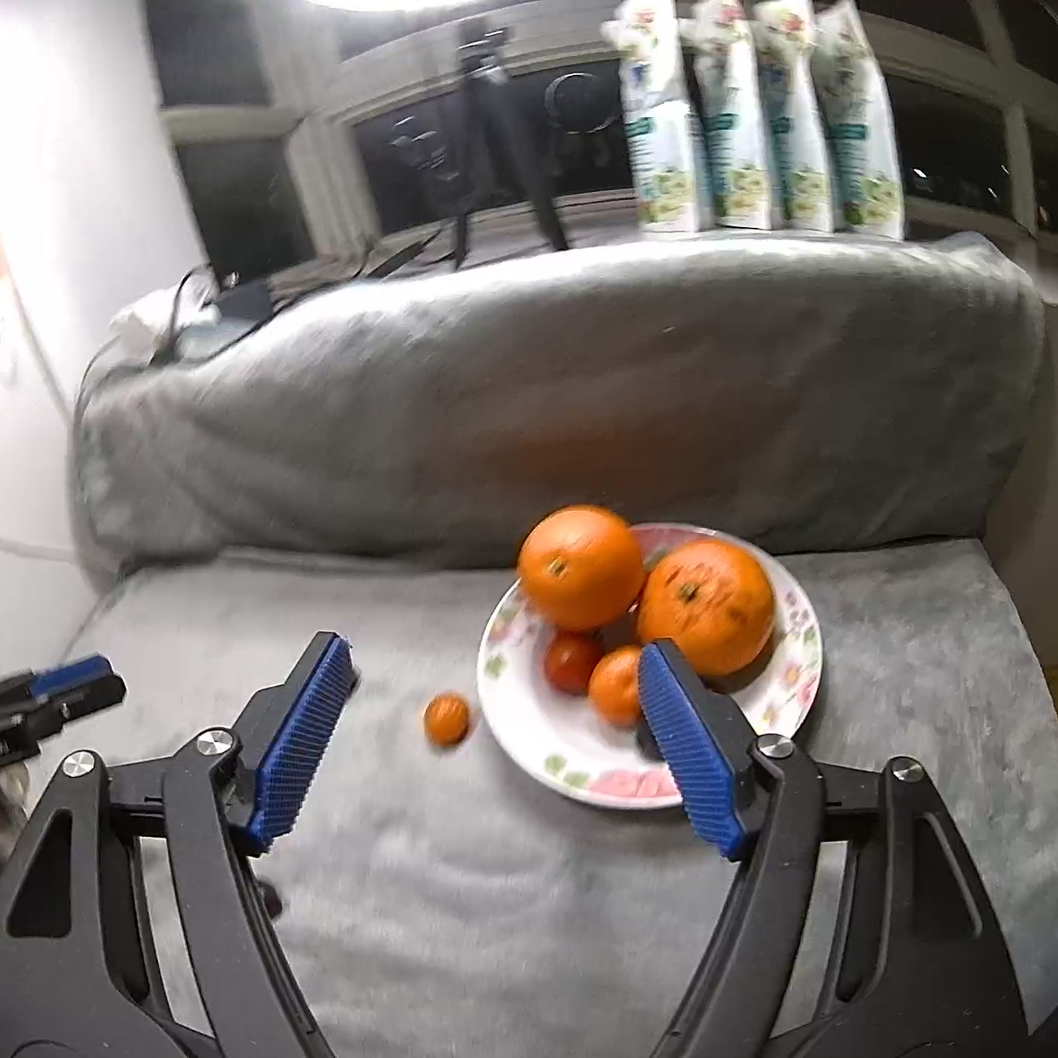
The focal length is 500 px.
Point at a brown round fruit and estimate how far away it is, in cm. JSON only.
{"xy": [574, 655], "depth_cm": 24.8}
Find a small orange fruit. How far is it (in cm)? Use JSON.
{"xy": [710, 601], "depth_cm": 21.4}
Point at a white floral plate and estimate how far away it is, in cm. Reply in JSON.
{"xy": [551, 732], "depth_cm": 22.7}
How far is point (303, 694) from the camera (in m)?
0.093
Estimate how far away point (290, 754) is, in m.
0.079
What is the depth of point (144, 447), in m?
0.390
